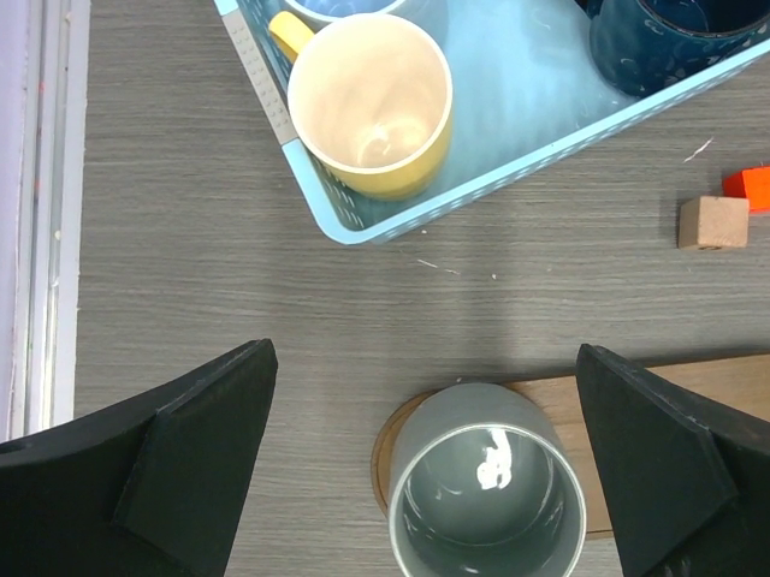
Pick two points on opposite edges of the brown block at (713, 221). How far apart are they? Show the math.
Actual size ≈ 3.2 cm
Opposite edges: (713, 196), (713, 249)
Size in pixels = 249 - 196 = 53 px
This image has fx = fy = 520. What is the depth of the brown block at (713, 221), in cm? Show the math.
Distance = focal length * actual size / size in pixels = 520 * 3.2 / 53 = 31.4 cm
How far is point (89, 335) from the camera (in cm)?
36.2
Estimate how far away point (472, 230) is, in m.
0.350
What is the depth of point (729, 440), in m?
0.077
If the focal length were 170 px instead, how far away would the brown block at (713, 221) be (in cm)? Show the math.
Distance = focal length * actual size / size in pixels = 170 * 3.2 / 53 = 10.3 cm
